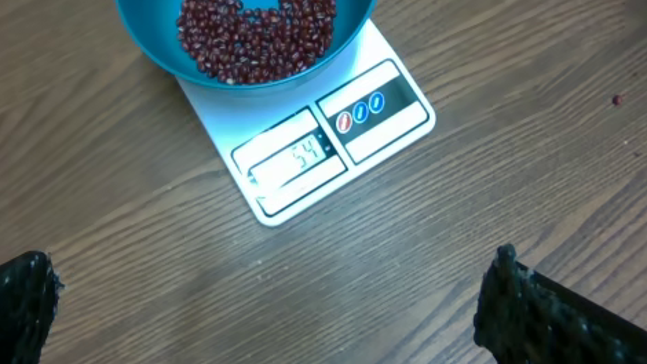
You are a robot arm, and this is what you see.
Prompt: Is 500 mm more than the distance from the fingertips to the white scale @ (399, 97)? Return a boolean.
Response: True

